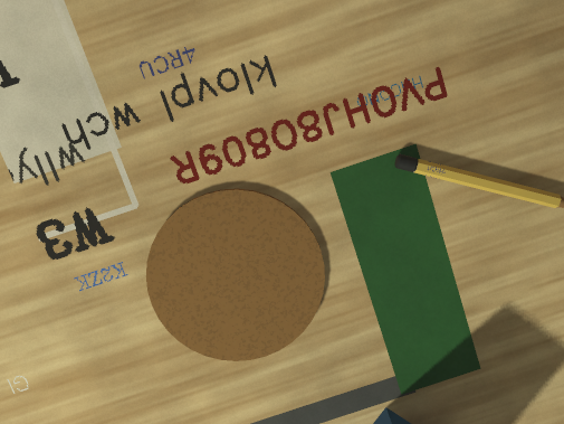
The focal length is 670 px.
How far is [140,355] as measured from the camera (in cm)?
37.6

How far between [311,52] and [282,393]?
19.0cm

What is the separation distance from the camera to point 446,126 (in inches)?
13.96

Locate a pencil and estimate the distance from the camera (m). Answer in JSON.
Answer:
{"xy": [484, 182], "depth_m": 0.353}

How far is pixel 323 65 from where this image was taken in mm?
348

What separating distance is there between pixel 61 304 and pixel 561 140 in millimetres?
285

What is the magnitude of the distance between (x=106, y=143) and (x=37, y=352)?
0.124m

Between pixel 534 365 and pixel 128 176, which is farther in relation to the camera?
pixel 534 365

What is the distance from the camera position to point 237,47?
0.346 meters

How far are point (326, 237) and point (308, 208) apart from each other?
0.062ft

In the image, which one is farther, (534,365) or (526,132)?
(534,365)

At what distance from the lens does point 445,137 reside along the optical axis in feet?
1.167

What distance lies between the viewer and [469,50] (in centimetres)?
34.7

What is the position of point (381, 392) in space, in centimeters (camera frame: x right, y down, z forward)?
(5.8, 10.4, 38.3)

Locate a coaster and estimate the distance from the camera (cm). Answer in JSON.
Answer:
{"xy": [235, 274], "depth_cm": 36.4}

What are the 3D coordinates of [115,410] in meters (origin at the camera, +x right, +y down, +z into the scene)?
(-0.095, 0.113, 0.382)

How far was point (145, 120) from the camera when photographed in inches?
13.85

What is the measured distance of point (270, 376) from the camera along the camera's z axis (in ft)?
1.247
